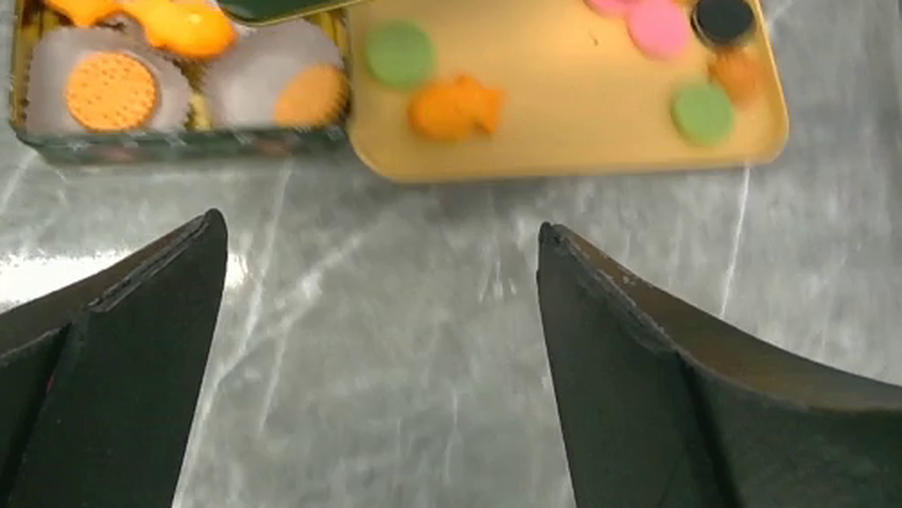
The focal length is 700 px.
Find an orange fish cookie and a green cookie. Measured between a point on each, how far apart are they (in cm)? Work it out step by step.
Orange fish cookie: at (456, 110), depth ≈ 42.5 cm
Green cookie: at (400, 49), depth ≈ 43.7 cm
Difference in the image plane ≈ 5.1 cm
Depth difference = 43.7 − 42.5 = 1.2 cm
Straight-line distance = √(difference in the image plane² + depth difference²) = √(5.1² + 1.2²) = 5.2 cm
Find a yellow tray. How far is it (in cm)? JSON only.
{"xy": [587, 101], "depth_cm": 46.4}
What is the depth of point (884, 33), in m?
0.54
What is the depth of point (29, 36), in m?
0.37
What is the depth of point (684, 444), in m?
0.07
